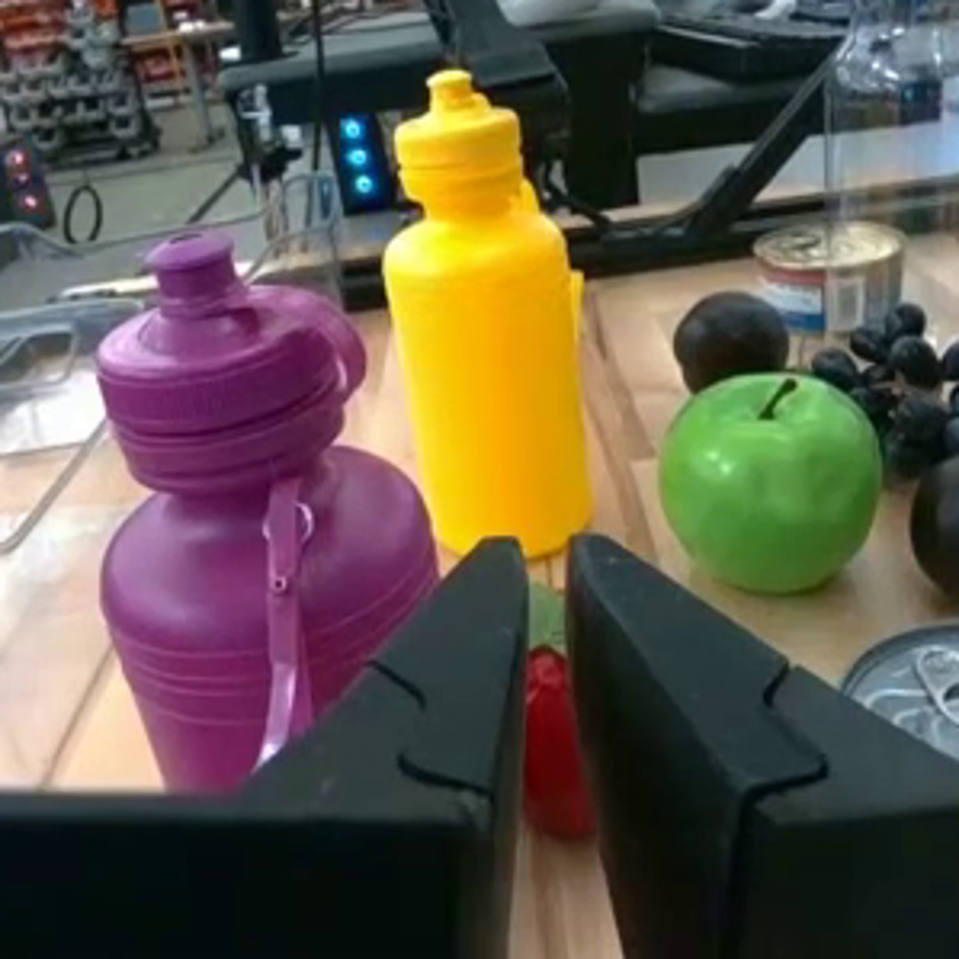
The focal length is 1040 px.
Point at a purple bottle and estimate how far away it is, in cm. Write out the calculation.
Pixel: (258, 559)
Endpoints: (108, 547), (367, 453)
Apparent size = √((367 − 108)² + (547 − 453)²) = 276 px
Actual size ≈ 5.7 cm
Depth = focal length × actual size / apparent size = 1040 × 5.7 / 276 = 21.5 cm
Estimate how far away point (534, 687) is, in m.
0.280
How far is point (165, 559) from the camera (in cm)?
20.1
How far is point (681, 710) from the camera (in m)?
0.070
